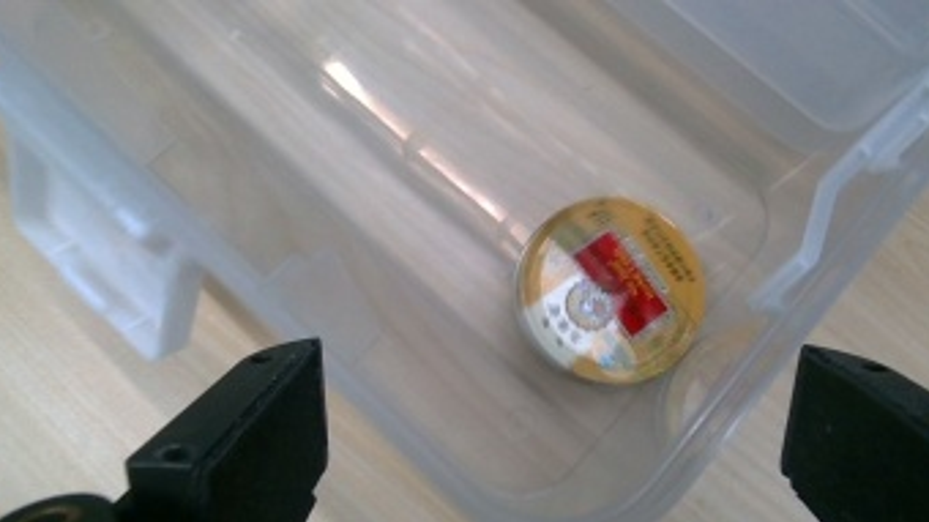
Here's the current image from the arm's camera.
### How wide is the round gold candy tin, for grasping purposes (centimeters)?
6.7

